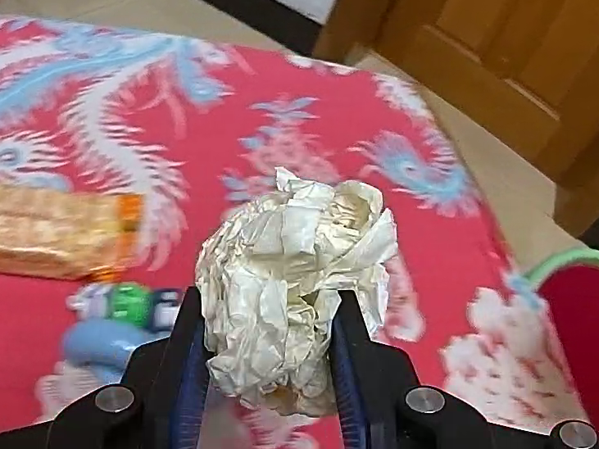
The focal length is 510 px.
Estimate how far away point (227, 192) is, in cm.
29.2
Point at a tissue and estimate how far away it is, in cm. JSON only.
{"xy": [275, 268], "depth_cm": 11.2}
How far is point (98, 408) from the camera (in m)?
0.071
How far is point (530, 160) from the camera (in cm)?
152.5
